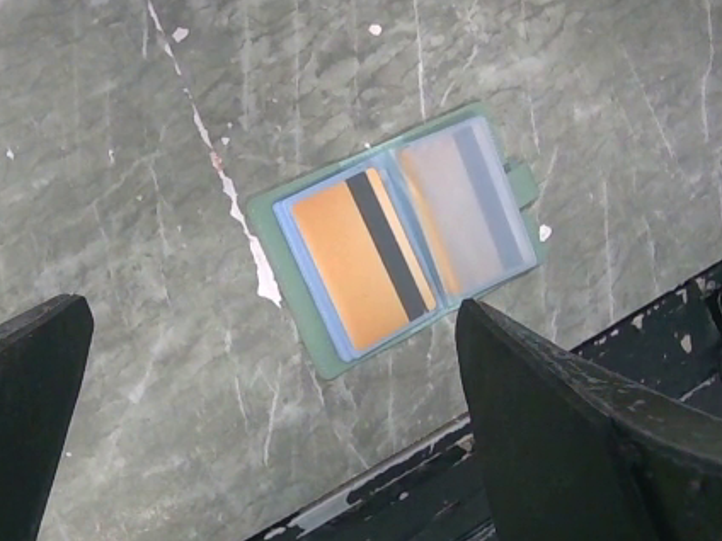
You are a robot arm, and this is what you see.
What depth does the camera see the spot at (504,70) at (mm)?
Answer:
411 mm
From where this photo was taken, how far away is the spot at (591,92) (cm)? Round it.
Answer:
44 cm
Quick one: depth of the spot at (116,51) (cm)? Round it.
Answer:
32 cm
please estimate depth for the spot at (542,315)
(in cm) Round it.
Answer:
42 cm
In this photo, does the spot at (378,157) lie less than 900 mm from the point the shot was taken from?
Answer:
yes
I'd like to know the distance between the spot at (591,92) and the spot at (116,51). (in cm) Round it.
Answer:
29 cm
